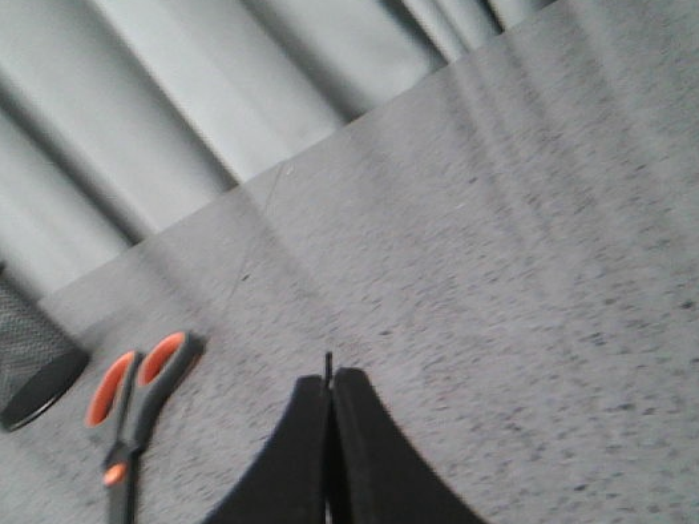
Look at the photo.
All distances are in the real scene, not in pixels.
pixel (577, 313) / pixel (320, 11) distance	46.9 cm
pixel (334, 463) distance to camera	8.9 cm
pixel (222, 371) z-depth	35.8 cm
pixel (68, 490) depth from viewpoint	35.0 cm
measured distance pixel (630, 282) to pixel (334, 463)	17.7 cm
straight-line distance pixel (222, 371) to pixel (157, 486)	7.2 cm
